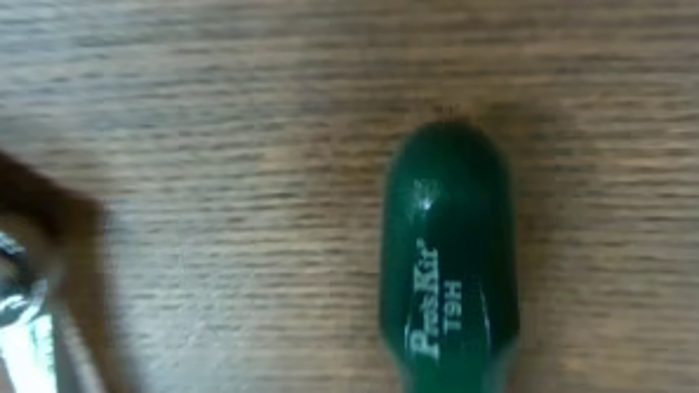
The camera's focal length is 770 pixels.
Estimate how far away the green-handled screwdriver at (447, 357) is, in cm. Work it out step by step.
True size ≈ 1.5 cm
Opposite edges: (396, 357), (509, 357)
Size in pixels = 509 − 396 = 113 px
Distance from the camera = focal length × true size / size in pixels = 770 × 1.5 / 113 = 10.2 cm
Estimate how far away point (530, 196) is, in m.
0.109
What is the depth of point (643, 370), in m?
0.119
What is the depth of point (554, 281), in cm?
11.4
